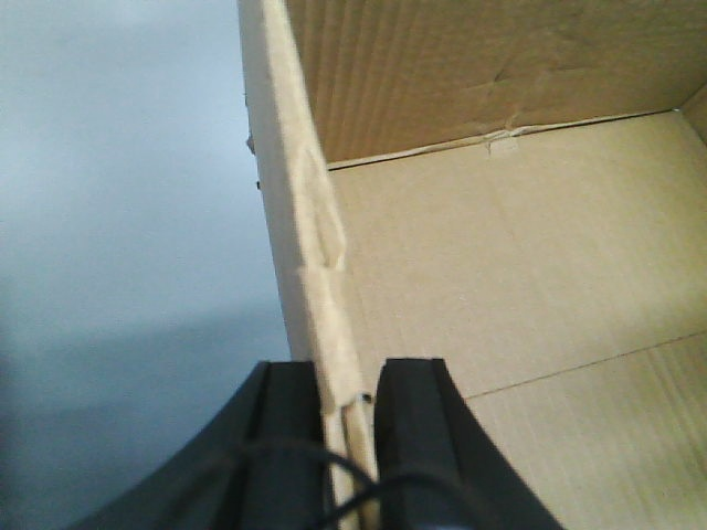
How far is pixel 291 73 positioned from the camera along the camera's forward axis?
0.337 feet

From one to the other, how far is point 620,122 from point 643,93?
0.080 feet

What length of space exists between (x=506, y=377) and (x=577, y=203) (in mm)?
124

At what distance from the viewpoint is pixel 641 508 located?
270mm

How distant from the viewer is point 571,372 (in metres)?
0.293

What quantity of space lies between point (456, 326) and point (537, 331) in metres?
0.046

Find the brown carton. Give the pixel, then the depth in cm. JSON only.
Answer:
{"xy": [519, 254], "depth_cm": 31.8}

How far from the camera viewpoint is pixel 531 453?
0.273 m

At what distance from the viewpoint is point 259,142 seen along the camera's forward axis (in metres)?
0.148

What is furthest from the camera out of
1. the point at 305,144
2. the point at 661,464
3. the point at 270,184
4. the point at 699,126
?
the point at 699,126

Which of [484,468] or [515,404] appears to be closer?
[484,468]

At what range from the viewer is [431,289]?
301mm

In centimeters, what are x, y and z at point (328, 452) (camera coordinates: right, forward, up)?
(-0.2, 8.0, -3.1)

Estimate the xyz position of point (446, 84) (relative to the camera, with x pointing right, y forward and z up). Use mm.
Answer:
(57, 289, 84)

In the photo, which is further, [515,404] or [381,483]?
[515,404]

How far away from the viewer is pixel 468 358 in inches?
11.34

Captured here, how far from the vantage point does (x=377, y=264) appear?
11.80 inches

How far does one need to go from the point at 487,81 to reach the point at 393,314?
0.448 feet
